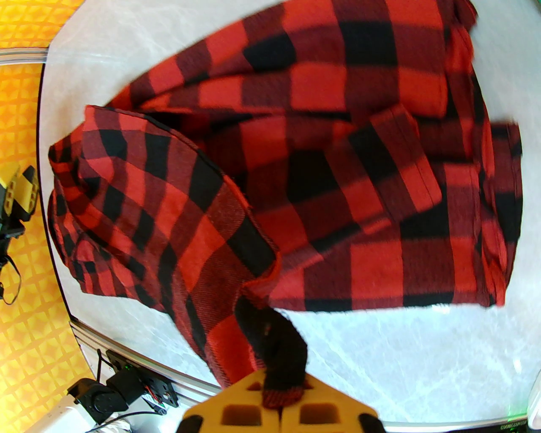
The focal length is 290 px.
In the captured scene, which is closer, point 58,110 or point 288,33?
point 288,33

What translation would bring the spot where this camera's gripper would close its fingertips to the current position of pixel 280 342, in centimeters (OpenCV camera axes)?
(0.2, -1.3, -0.4)

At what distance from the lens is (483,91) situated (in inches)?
5.43

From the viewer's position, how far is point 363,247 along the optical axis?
198 millimetres

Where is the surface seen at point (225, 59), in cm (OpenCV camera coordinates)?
(-3.5, -13.9, 20.0)

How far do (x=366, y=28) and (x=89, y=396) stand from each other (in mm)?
565

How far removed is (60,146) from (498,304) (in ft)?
1.938

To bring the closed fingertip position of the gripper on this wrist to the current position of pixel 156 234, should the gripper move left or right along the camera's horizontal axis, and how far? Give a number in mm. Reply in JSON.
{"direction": "left", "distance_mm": 117}

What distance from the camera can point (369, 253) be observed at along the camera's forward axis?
0.196 meters

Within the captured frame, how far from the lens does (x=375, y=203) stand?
182 millimetres

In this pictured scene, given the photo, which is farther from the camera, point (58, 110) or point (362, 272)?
point (58, 110)

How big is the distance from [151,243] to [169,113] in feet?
0.441

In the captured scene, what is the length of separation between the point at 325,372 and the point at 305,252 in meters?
0.137

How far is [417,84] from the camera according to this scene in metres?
0.148

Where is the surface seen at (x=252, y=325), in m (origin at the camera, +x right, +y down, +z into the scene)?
(-0.006, 0.034, 0.097)

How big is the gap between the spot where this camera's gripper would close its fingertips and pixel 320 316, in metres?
0.164

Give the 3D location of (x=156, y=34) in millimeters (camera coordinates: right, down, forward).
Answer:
(-127, -219, 242)

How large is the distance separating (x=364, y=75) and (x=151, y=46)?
0.239m

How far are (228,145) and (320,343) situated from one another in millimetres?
196

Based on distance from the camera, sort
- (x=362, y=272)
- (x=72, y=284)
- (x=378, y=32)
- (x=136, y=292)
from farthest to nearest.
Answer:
(x=72, y=284)
(x=136, y=292)
(x=362, y=272)
(x=378, y=32)

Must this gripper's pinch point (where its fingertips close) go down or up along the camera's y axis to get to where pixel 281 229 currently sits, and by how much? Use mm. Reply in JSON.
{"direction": "up", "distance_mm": 48}

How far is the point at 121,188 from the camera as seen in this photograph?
296mm

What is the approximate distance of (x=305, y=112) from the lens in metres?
0.189

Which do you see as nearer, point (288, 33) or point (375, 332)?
point (288, 33)

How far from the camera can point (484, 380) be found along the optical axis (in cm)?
18.0

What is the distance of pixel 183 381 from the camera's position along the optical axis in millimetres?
371

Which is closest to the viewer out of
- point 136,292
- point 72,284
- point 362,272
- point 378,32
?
point 378,32
